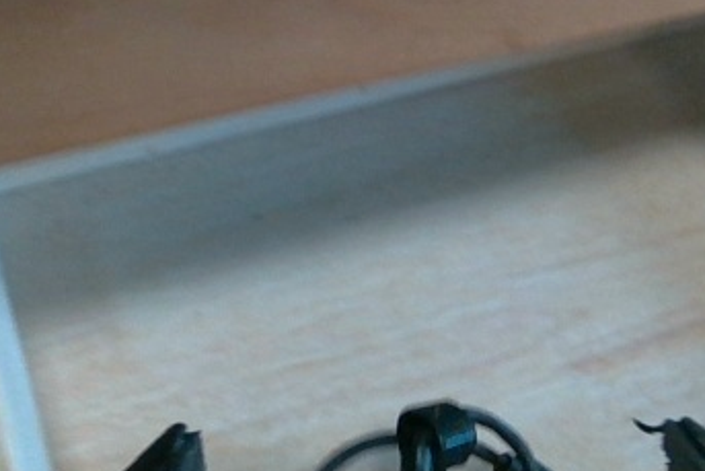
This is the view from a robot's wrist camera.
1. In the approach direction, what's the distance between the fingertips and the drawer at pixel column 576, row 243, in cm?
Around 21.3 cm.
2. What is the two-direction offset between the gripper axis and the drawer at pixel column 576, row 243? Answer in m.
0.082 m to the right, 0.078 m down.
